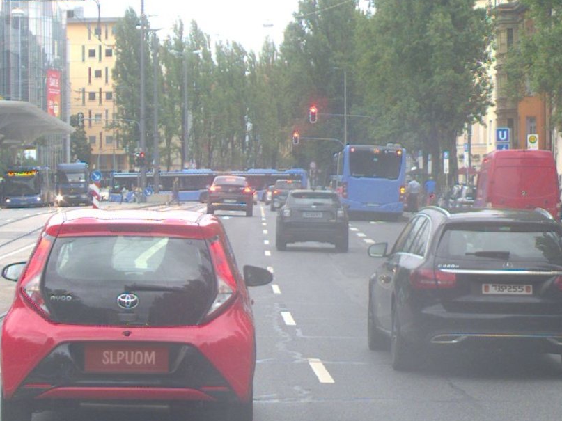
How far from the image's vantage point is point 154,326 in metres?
14.4

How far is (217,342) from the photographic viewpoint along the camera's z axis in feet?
47.2

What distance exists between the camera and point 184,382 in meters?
14.3

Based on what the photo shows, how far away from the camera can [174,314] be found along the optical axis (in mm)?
14350

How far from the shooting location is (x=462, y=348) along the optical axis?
1989cm

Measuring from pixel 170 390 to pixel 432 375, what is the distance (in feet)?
21.2

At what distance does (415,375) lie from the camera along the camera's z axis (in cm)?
2107

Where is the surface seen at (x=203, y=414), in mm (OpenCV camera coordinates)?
(-474, 1232, 14477)

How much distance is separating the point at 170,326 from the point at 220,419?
762 mm

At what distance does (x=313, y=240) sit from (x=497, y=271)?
38681 mm

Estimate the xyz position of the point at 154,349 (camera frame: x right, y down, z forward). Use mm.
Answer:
(-765, 834, 14366)

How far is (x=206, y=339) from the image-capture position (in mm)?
14346

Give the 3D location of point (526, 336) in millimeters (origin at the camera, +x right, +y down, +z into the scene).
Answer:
(2041, 1040, 19876)

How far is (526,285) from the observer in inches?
783

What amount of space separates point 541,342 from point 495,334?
0.38 meters

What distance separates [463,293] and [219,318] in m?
5.85

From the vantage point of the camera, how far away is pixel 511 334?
19.9 meters
